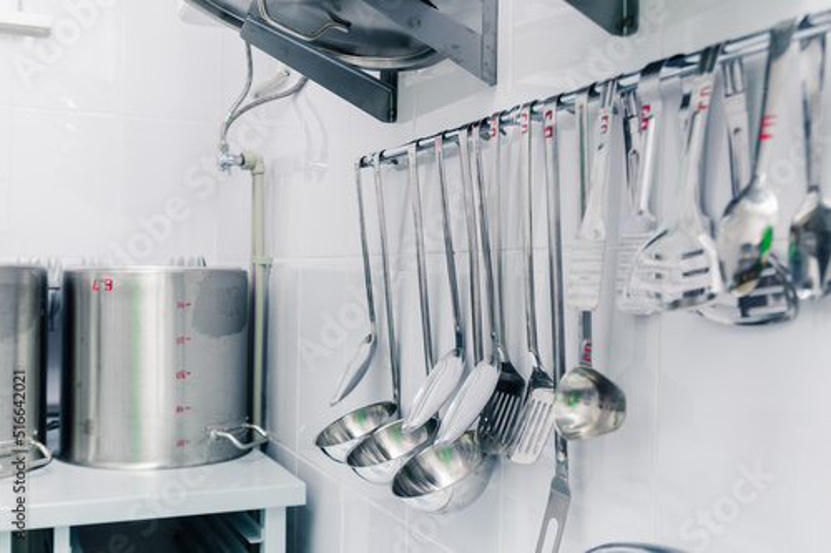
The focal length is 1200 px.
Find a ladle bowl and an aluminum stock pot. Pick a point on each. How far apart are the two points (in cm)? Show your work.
Ladle bowl: pixel (444, 477), depth ≈ 138.7 cm
Aluminum stock pot: pixel (155, 367), depth ≈ 203.2 cm
Gap across the image ≈ 47.9 cm
Depth gap = 203.2 − 138.7 = 64.5 cm
Straight-line distance = √(gap across the image² + depth gap²) = √(47.9² + 64.5²) = 80.3 cm
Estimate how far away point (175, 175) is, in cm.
249.8
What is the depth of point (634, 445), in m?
1.220
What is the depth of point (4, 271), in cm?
199.9
